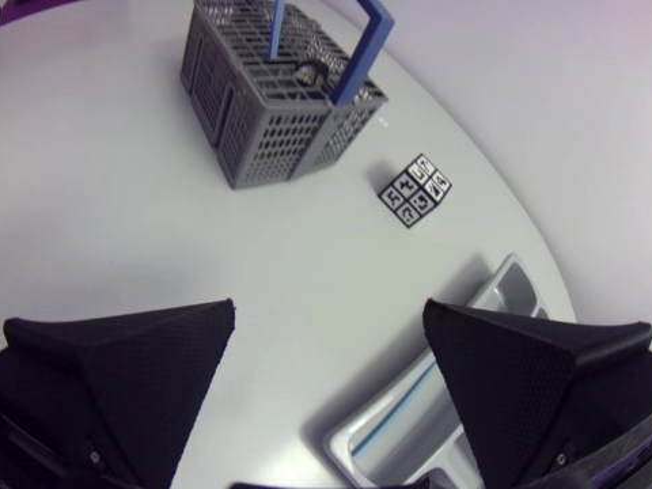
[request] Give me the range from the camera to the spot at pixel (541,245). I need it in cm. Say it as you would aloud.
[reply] fifty-seven centimetres
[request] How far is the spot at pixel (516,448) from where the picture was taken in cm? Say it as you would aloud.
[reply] five centimetres
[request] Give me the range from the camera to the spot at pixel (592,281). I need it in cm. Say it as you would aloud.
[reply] fifty-four centimetres
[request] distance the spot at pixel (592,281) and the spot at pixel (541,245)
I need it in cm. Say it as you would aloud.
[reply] twenty centimetres
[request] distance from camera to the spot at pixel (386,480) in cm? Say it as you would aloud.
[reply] twenty-one centimetres
